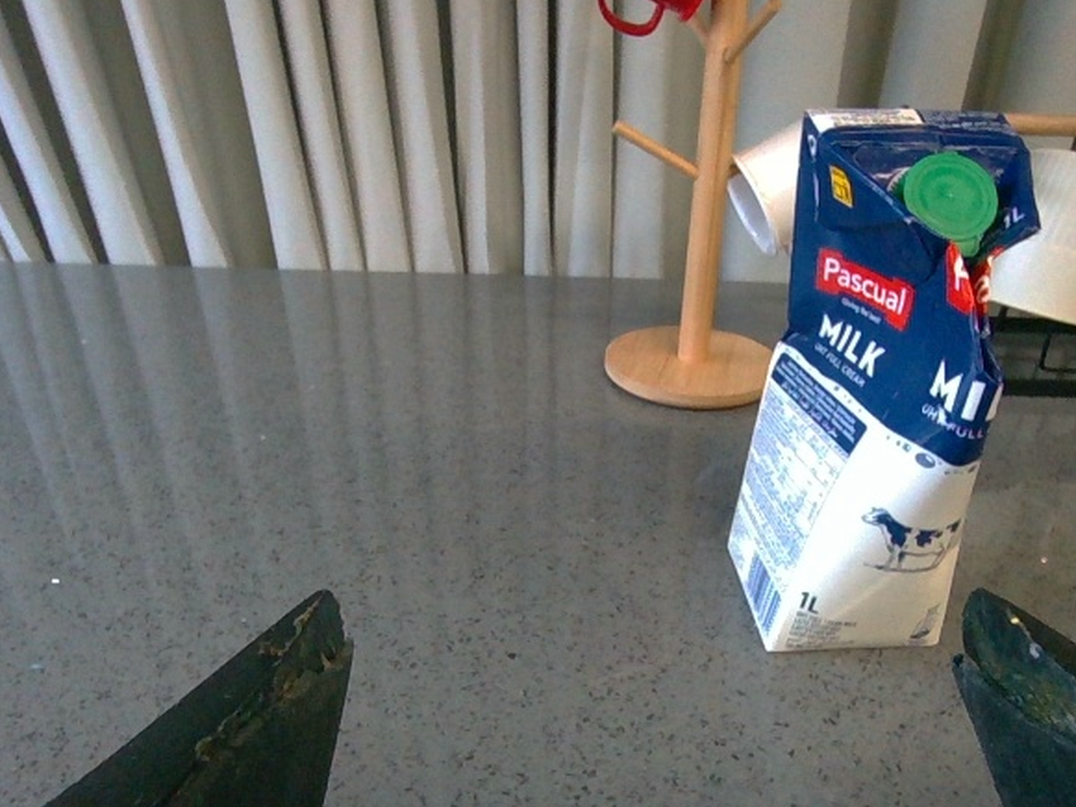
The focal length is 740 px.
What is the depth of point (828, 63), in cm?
63.2
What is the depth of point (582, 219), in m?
0.71
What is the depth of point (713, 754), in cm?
25.9
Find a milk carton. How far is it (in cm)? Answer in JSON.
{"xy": [884, 378], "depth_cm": 25.1}
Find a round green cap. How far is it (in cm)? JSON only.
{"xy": [950, 193], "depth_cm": 22.9}
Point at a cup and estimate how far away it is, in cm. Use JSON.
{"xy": [1052, 276], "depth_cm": 46.5}
